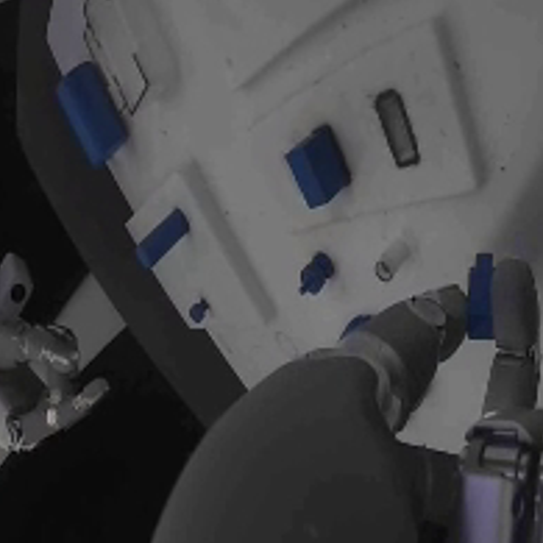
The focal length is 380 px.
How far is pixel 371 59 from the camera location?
0.419ft

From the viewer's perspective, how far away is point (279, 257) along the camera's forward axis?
25.2 centimetres

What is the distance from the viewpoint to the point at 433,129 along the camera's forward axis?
0.12 m

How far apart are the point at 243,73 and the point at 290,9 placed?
4.0 centimetres

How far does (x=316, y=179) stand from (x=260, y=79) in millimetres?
58

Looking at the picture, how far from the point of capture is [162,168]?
0.979 feet

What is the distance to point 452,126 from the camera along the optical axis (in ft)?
0.38

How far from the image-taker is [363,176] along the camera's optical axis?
0.16m

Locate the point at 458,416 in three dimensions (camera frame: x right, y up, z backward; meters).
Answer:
(0.115, -0.072, -0.211)

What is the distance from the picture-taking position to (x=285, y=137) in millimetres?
178

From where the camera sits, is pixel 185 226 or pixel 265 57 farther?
pixel 185 226

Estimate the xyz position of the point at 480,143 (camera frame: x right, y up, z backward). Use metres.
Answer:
(0.070, 0.039, -0.120)

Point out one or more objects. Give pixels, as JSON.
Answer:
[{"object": "peg", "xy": [480, 290]}]

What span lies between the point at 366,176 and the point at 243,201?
0.346 feet

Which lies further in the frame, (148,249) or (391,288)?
(148,249)

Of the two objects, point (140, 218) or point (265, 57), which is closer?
point (265, 57)

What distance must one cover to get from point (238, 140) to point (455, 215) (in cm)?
12.6

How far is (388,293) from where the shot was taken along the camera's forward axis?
19.8 centimetres
